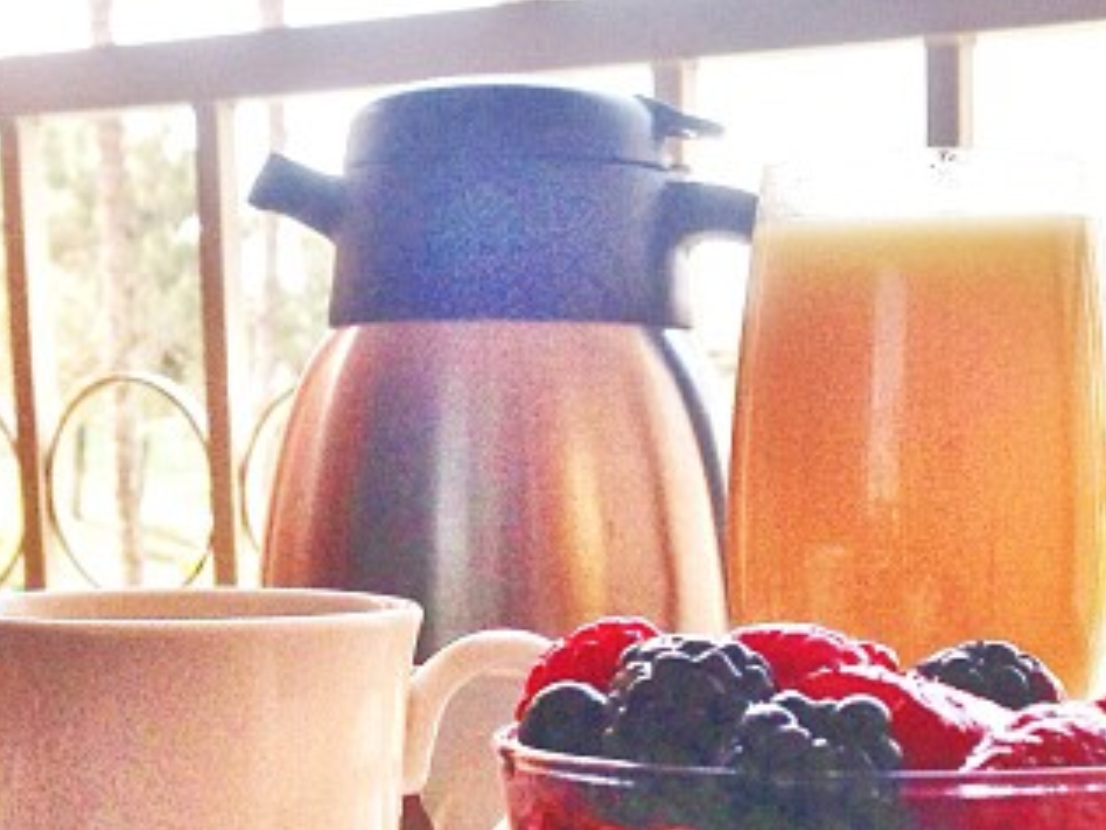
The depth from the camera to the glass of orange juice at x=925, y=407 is 32 in.
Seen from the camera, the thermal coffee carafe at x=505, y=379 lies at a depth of 32 in.
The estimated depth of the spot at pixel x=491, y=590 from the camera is 32 in.
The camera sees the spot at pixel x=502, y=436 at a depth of 32 in.
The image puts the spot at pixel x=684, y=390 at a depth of 34 in.
